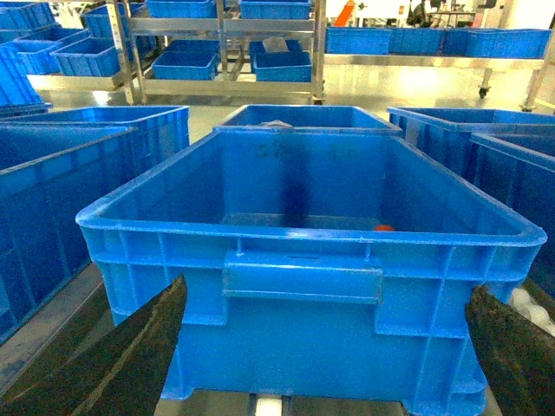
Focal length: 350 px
How far back from the lens is the point at (397, 302)? A rough figure will do.
24 centimetres
From the camera, how far is the point at (259, 285)? A rough figure will do.
23 centimetres
How much farther from the viewer is the point at (47, 292) than the point at (157, 217)? A rough figure will do.
6 centimetres
does the point at (27, 190) sit closer to the lens than the point at (109, 380) does
no
Measure how far the point at (27, 190) and the point at (204, 254) are from each other. A rough figure will do.
27 centimetres
How far does the camera sit from the point at (204, 254)? A rough figure will do.
23 centimetres
